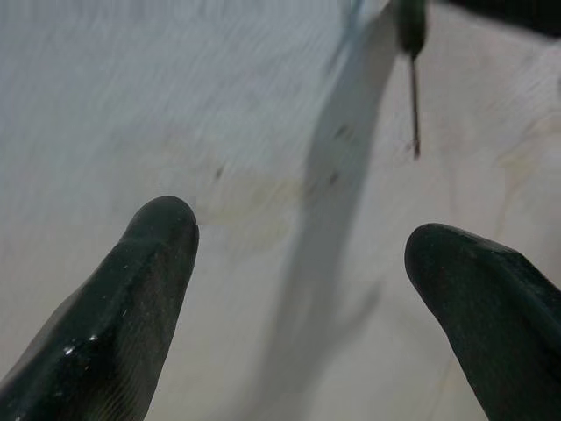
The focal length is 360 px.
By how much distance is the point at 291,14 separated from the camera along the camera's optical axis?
0.464 ft

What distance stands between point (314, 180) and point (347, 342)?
6.12 inches

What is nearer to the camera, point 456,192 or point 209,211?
point 209,211

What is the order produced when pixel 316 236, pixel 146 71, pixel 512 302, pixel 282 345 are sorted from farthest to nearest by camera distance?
1. pixel 282 345
2. pixel 316 236
3. pixel 146 71
4. pixel 512 302

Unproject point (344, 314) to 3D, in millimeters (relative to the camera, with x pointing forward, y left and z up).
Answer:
(263, -45, -74)

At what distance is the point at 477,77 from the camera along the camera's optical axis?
0.664 ft

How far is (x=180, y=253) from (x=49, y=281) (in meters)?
0.10

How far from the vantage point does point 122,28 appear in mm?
119

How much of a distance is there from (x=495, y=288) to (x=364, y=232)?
16.0cm

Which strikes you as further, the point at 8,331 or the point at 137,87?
the point at 8,331

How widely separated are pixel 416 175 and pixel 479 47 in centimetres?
7.7

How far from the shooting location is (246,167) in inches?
6.65

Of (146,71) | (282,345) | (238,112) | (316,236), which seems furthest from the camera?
(282,345)

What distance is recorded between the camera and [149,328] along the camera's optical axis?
6.9cm

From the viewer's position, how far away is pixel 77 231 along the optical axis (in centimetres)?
14.8

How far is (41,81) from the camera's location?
0.382 ft

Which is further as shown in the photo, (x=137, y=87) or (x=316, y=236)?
(x=316, y=236)

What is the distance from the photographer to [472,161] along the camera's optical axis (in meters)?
0.24

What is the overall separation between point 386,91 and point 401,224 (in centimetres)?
9.6

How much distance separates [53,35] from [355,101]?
12.6 cm

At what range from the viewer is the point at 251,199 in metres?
0.18

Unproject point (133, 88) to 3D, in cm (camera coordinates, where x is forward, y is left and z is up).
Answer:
(13.0, 5.5, 4.6)

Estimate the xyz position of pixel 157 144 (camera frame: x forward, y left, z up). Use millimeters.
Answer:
(145, 51, 29)
